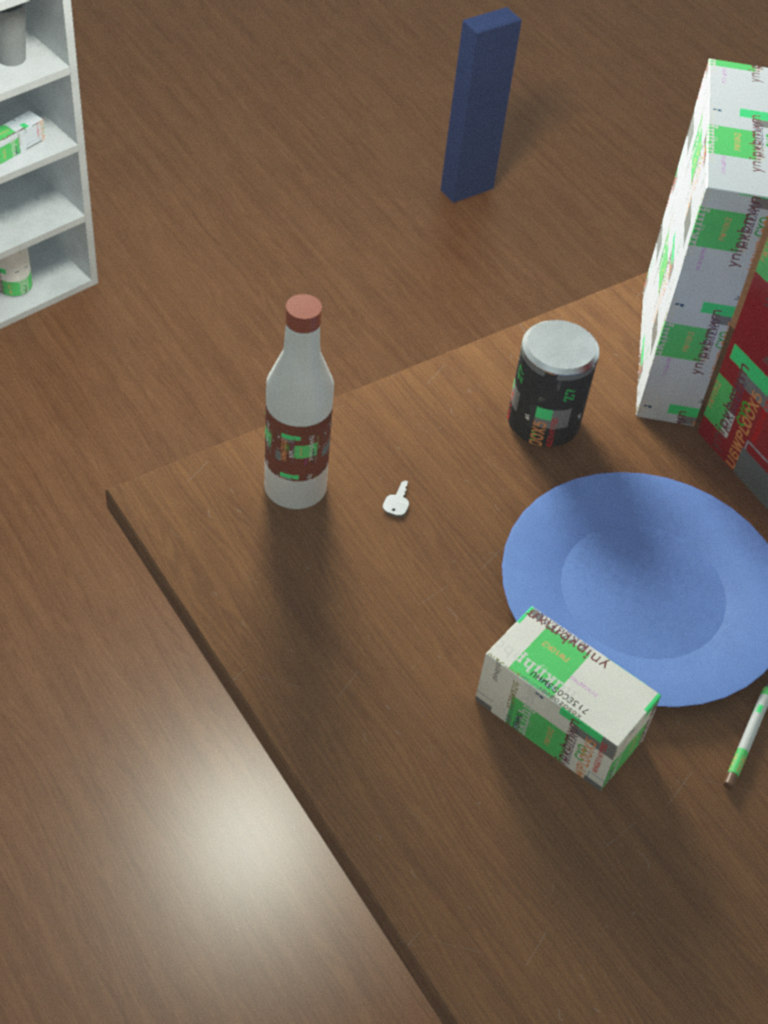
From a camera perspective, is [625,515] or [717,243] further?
[625,515]

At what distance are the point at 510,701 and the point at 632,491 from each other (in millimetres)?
291

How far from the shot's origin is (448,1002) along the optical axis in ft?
3.597

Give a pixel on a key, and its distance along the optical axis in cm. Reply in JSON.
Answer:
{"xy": [397, 502], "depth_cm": 139.6}

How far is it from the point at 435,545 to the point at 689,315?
324 mm

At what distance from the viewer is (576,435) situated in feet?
4.837

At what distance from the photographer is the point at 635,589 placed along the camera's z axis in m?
1.351

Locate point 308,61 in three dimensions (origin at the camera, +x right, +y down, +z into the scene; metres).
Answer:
(-0.177, -1.054, 3.429)

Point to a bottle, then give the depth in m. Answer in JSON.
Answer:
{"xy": [298, 411], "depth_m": 1.282}

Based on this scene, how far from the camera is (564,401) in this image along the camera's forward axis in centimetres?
140.6

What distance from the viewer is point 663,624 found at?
132.9cm

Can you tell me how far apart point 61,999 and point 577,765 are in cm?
108.1

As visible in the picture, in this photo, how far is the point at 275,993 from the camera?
202.4cm

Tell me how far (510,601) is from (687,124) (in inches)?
92.99

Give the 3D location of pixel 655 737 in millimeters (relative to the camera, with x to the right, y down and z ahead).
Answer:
(233, 193, 1257)

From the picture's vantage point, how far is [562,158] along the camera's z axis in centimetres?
326.9

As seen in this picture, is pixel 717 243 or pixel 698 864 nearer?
pixel 698 864

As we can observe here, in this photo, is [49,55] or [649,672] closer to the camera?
[649,672]

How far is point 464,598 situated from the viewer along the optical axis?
4.380 ft
